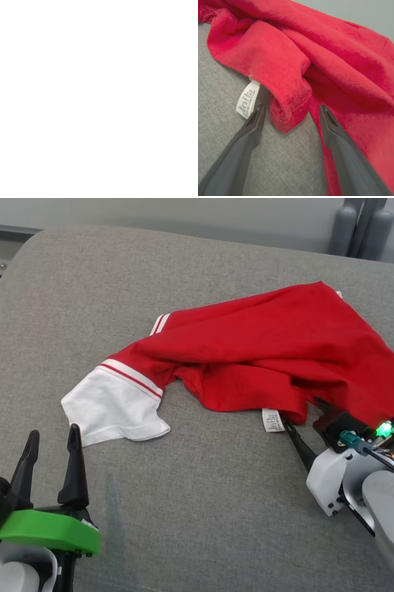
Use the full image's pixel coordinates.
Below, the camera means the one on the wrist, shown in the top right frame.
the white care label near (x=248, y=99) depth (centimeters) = 10.5
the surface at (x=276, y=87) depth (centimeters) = 9.3
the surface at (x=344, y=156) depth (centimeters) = 6.8
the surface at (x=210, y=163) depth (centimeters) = 8.9
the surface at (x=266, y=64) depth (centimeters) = 10.1
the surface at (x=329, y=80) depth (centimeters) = 11.9
